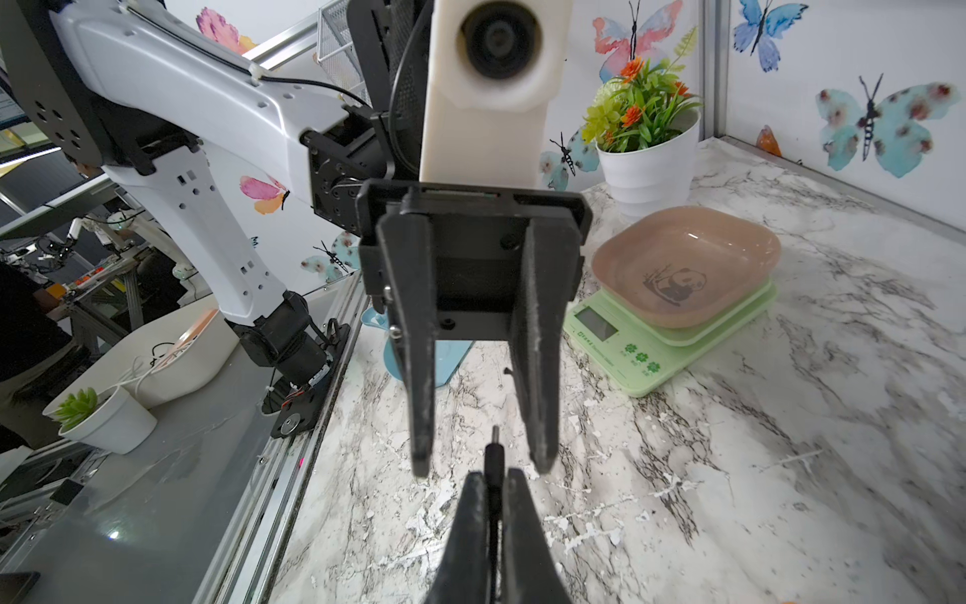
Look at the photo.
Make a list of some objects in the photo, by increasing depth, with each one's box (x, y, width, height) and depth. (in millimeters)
1. orange flower plant: [582, 29, 119, 124]; 411 mm
2. small potted succulent: [582, 29, 119, 191]; 415 mm
3. white flower pot: [599, 109, 101, 112]; 445 mm
4. white flower pot: [59, 387, 98, 67]; 584 mm
5. white plastic basin: [43, 296, 195, 120]; 643 mm

